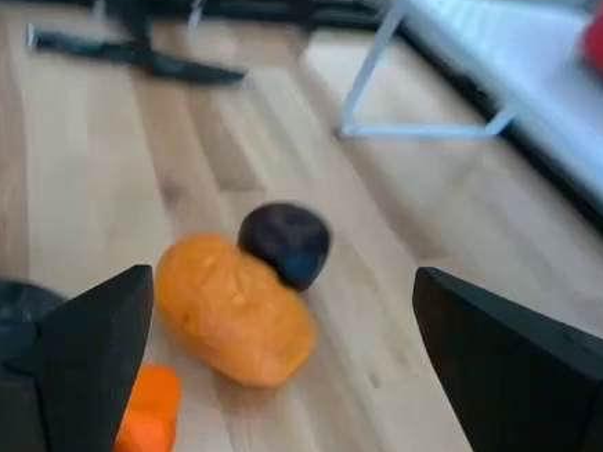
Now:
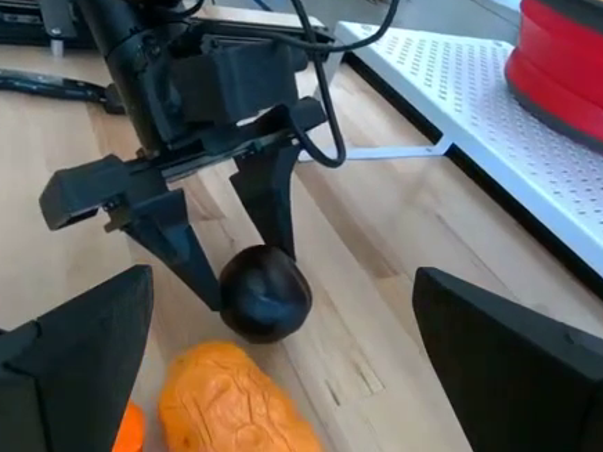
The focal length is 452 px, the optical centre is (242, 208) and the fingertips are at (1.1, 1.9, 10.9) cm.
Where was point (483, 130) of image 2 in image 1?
[554, 103]
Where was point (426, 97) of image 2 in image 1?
[492, 66]
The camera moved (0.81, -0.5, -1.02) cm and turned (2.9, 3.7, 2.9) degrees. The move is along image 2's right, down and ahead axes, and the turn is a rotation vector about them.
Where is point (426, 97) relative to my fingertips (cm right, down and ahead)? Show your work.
Match in image 1: (492, 66)
Lens distortion: small
Without the rotation = (492, 66) rotated by (-2.9, -3.7, -2.9) degrees = (445, 84)
Disparity in x = 445 - 426 = 19 px
Pixels from centre = 445 - 242 = 203 px
Depth = (focal length * move right - pixels from centre * move ahead) / disparity = (452 * 0.81 - 203 * (-1.02)) / 19 = (366.12 - (-207.06)) / 19 = 573.18 / 19 = 30.2 cm
Right of the camera = (x - centre x) * depth / focal length = (426 - 242) * 30.2 / 452 = 12.3 cm
Down from the camera = (y - centre y) * depth / focal length = (97 - 208) * 30.2 / 452 = -7.4 cm
Offset = (right, down, depth) - fingertips = (12.3, -7.4, 30.2) - (1.1, 1.9, 10.9) = (11.2, -9.3, 19.3) cm
Between the fingers? no
